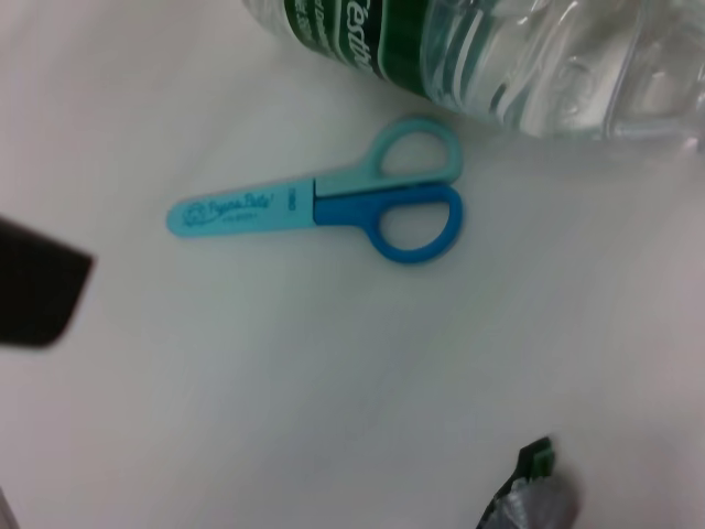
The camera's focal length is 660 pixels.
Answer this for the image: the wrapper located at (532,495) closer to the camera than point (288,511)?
Yes.
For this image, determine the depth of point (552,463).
About 19.9 centimeters.
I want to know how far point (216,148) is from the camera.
About 27.4 centimeters.
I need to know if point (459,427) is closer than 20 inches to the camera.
Yes.
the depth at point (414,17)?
About 18.8 centimeters.
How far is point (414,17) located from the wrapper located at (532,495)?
About 13.7 centimeters.
